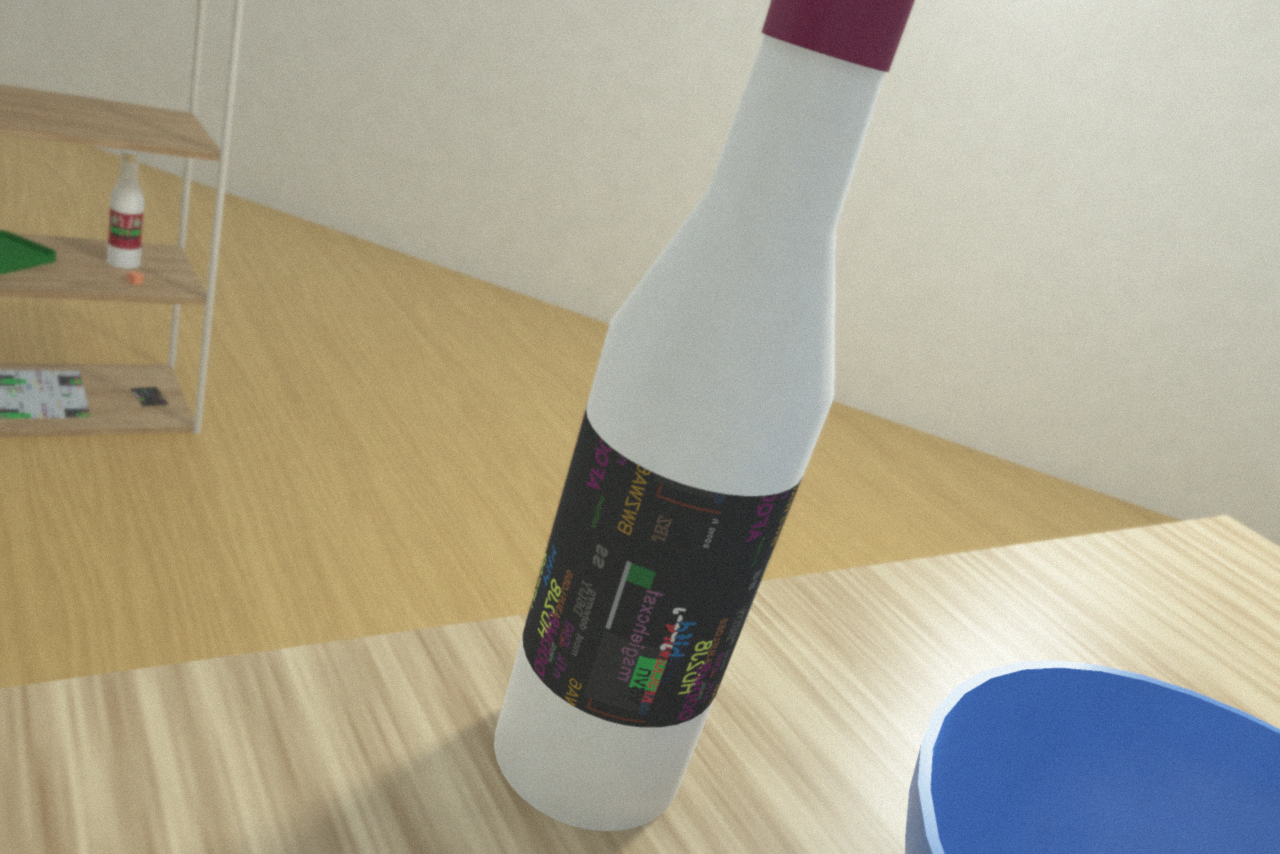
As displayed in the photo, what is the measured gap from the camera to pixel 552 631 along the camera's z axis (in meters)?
0.269

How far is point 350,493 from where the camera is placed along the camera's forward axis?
2.074 metres

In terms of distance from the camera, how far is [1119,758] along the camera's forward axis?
30.9 centimetres

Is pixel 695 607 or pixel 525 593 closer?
pixel 695 607

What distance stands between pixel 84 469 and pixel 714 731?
1.902 meters

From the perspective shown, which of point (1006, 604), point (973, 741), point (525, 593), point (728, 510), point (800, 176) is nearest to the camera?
point (800, 176)

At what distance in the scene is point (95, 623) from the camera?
155.6cm

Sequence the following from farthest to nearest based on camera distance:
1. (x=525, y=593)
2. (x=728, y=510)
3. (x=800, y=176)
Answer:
(x=525, y=593) → (x=728, y=510) → (x=800, y=176)

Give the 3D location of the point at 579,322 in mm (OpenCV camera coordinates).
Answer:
(-206, -355, 3375)

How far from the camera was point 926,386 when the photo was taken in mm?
3293

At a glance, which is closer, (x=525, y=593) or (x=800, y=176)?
(x=800, y=176)

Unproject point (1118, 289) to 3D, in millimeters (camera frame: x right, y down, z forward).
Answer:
(1472, -423, 3056)

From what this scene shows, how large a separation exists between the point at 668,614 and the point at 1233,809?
0.195 metres

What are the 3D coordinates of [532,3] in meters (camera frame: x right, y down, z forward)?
(-0.336, -1.326, 3.109)

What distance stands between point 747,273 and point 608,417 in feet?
0.162

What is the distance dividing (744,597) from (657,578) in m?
0.028

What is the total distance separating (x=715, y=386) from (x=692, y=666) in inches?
3.22

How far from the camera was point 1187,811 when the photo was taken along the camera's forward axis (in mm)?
307

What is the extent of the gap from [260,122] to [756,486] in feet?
11.928

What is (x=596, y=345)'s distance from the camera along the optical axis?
3.226m

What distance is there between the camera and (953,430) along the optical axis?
3.328 meters

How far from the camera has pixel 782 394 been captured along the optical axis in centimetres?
23.0

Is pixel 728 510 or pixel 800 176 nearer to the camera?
pixel 800 176
